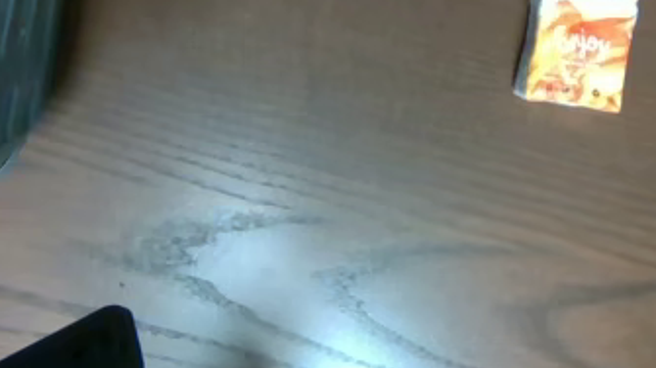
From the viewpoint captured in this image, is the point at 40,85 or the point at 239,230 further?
the point at 239,230

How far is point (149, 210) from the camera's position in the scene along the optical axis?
0.342 meters

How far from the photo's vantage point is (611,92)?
0.982 feet

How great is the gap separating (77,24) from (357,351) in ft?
0.718

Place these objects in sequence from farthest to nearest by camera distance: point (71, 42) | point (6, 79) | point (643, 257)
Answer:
point (643, 257), point (71, 42), point (6, 79)

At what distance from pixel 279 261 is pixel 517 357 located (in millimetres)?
145

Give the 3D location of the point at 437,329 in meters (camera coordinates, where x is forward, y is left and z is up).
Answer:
(0.355, -0.061, -0.080)

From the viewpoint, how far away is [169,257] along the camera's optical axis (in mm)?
347

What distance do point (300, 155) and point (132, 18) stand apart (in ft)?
0.344

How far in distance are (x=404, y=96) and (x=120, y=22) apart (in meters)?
0.143

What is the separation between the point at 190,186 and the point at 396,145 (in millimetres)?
106

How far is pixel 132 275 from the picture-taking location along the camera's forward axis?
0.349 meters

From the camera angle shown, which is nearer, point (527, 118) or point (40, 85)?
point (40, 85)

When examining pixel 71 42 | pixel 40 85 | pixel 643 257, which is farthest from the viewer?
pixel 643 257

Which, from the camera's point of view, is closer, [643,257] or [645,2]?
[645,2]

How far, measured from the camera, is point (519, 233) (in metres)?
0.343

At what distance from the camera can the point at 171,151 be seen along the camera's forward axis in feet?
1.099

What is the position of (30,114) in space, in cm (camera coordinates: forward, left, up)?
(30.4, 13.0, 3.2)

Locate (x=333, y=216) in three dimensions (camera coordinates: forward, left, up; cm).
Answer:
(34.2, -0.4, -1.6)

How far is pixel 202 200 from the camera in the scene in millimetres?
340

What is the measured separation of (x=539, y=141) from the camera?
1.089 feet

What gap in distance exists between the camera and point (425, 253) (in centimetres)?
34.6

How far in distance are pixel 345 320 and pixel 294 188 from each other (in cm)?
7.7
